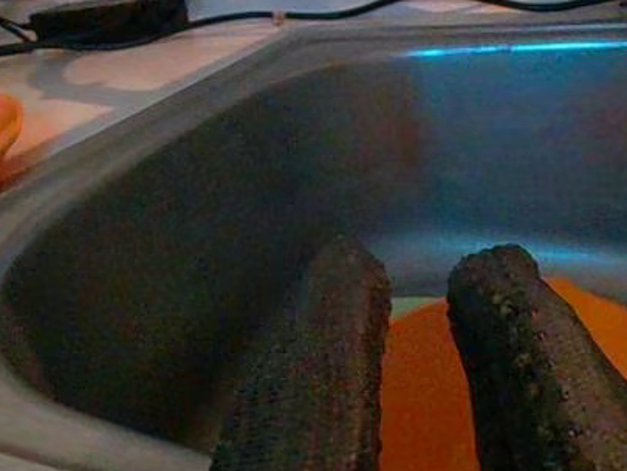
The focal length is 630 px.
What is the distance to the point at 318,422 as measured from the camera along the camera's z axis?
0.204 feet

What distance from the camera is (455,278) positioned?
98 mm

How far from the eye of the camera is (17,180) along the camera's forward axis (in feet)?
0.956

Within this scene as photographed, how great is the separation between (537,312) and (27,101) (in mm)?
431

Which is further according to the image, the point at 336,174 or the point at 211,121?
the point at 336,174

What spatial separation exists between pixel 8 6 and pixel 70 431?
0.649 m

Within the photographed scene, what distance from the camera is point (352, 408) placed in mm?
64

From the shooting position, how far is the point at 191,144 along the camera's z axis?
345 millimetres

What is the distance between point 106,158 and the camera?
1.010 ft

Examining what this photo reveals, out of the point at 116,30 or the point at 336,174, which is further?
the point at 116,30

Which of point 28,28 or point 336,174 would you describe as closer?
point 336,174

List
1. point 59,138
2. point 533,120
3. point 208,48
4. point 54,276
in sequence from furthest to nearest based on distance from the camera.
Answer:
point 208,48 > point 533,120 > point 59,138 > point 54,276

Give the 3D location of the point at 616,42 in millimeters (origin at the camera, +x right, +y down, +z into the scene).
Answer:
(190, -121, 365)

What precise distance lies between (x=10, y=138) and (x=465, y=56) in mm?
274

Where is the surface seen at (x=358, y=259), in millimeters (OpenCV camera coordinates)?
(7, 4, 94)

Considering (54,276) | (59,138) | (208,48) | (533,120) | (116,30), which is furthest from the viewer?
(116,30)

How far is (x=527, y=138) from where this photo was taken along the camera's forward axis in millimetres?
410

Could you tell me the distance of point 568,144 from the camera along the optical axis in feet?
1.313

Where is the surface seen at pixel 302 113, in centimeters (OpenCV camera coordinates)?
(-0.6, -8.1, 41.5)

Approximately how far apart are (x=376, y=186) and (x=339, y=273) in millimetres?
364

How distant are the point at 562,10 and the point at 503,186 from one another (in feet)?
0.453

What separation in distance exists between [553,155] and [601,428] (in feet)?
1.249

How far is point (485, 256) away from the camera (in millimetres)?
96
